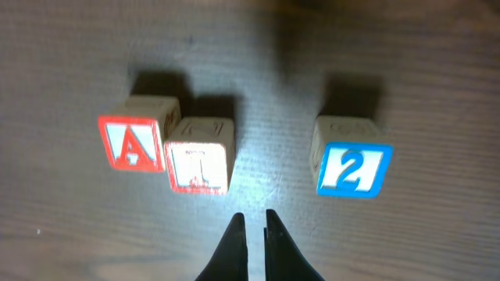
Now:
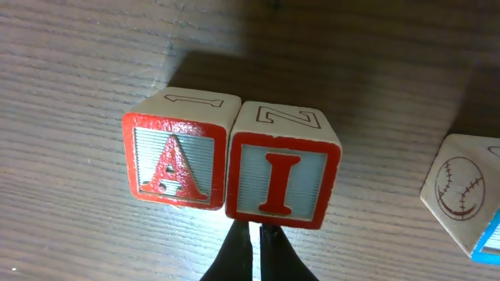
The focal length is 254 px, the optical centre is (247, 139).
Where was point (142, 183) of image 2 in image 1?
[116, 158]
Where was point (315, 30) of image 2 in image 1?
[217, 54]
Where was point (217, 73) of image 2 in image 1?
[161, 84]
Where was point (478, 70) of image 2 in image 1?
[324, 73]
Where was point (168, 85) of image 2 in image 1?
[131, 93]
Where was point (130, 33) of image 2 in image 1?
[101, 62]
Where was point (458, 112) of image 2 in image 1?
[319, 100]
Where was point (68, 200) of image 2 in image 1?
[73, 177]
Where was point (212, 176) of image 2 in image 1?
[155, 150]
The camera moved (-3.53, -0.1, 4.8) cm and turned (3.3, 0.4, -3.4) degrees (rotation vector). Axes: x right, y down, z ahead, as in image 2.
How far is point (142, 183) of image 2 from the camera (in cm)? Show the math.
Same point in image 1: (116, 158)
Lens distortion: small
Without the rotation = (116, 158) rotated by (-3.3, -0.4, 3.4) degrees = (112, 165)
Shift in x = 112 − 142 = -30 px
Pixels from centre = 112 − 247 = -135 px
Depth = (focal length × move right − pixels from centre × move ahead) / shift = (254 × (-3.53) − (-135) × 4.8) / (-30) = (-896.62 − (-648)) / (-30) = -248.62 / (-30) = 8.3 cm
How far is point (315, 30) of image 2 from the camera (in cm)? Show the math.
Same point in image 1: (217, 54)
Lens distortion: small
Without the rotation = (217, 54) rotated by (-3.3, -0.4, 3.4) degrees = (220, 68)
Shift in x = 220 − 315 = -95 px
Pixels from centre = 220 − 247 = -27 px
Depth = (focal length × move right − pixels from centre × move ahead) / shift = (254 × (-3.53) − (-27) × 4.8) / (-95) = (-896.62 − (-129.6)) / (-95) = -767.02 / (-95) = 8.1 cm
